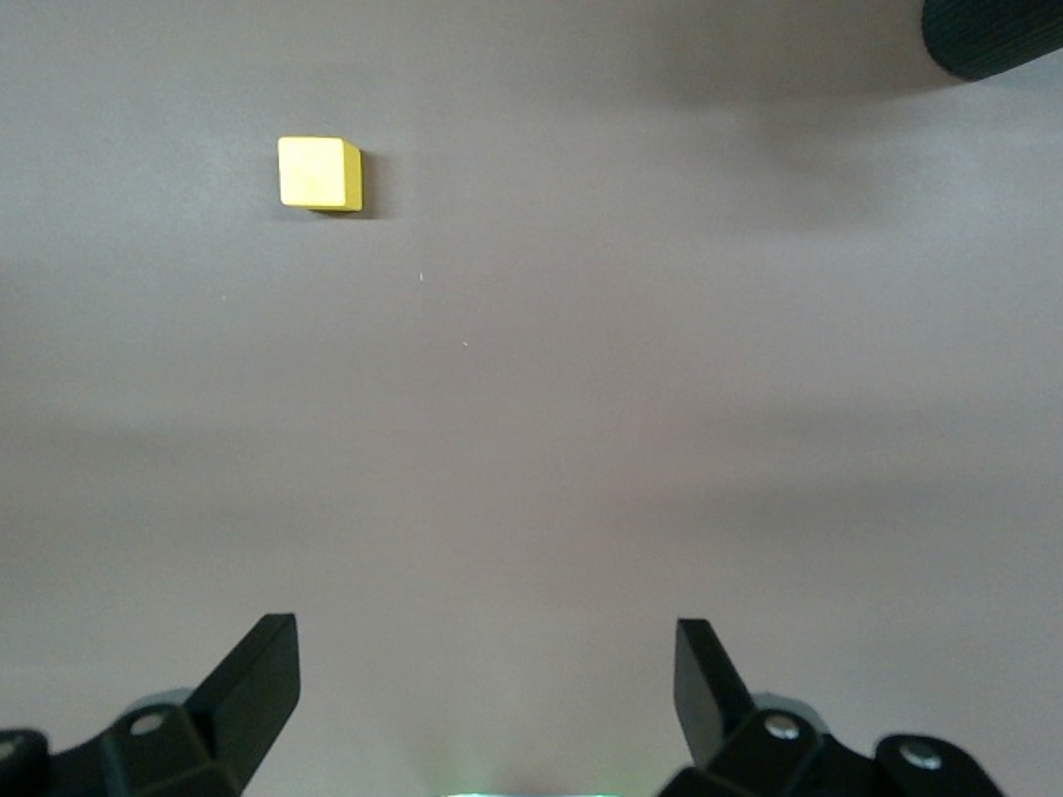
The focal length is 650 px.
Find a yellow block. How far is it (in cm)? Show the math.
Location: (319, 166)
Edge pixels: (279, 173), (361, 173)
Apparent size = 361 − 279 = 82 px
Real size ≈ 6.1 cm
Distance = focal length × real size ÷ apparent size = 650 × 6.1 ÷ 82 = 48.4 cm
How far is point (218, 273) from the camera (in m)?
0.547
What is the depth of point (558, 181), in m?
0.526
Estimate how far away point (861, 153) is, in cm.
51.6
